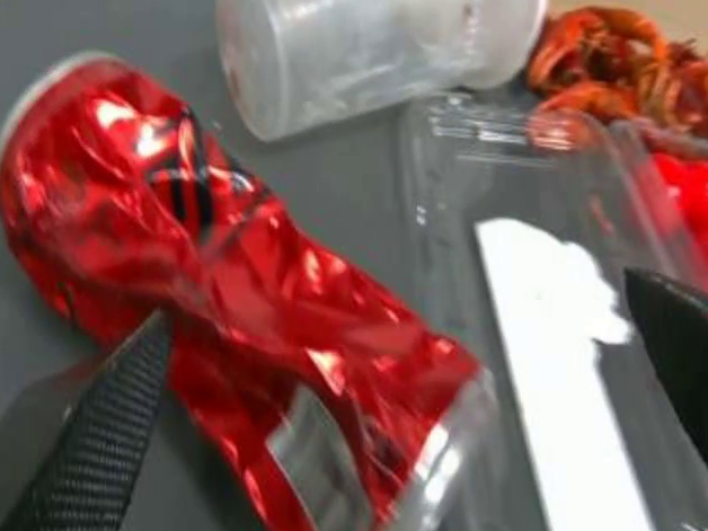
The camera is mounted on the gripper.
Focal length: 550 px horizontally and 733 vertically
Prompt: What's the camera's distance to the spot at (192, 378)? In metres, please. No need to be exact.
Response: 0.14 meters.

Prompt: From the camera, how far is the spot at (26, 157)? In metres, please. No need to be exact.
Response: 0.14 meters.

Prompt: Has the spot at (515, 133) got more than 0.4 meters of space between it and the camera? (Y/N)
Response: N.

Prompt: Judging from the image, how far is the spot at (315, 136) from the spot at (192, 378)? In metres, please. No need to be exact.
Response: 0.13 meters.

